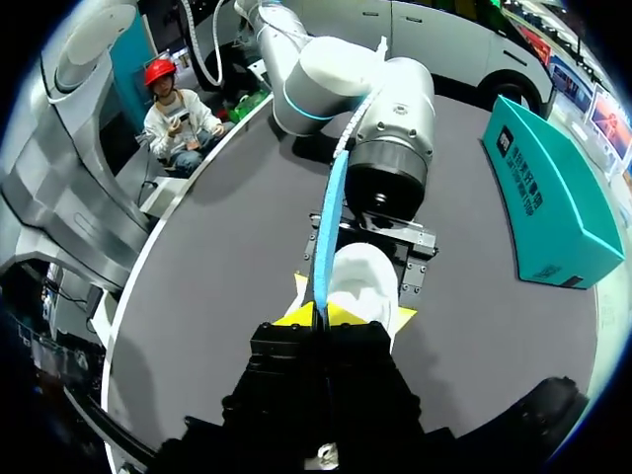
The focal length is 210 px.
Can you see whether pixel (247, 107) or pixel (442, 239) is farther from the camera? Return JSON. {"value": "pixel (247, 107)"}
For this photo, is pixel (195, 214) or pixel (482, 288) closer to the camera? Return JSON. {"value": "pixel (482, 288)"}
Could you work out the distance between pixel (232, 182) and pixel (442, 239), in centimetres? Return JSON. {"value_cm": 36.8}
Distance of pixel (258, 346) from the lens, in centimetres? Return JSON. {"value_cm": 7.6}
